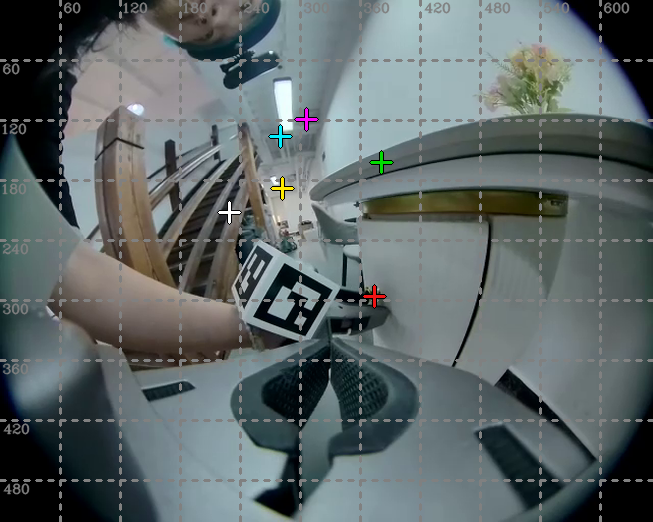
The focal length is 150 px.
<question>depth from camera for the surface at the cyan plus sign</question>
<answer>8.6 feet</answer>
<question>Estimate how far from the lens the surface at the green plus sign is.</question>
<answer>0.3 feet</answer>
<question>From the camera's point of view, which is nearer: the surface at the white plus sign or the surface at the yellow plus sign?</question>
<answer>the surface at the white plus sign</answer>
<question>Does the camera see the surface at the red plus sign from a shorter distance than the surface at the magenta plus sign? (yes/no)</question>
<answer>yes</answer>
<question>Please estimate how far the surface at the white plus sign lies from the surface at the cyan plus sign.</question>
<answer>7.7 feet</answer>
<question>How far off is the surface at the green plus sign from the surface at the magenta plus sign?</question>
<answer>11.6 feet</answer>
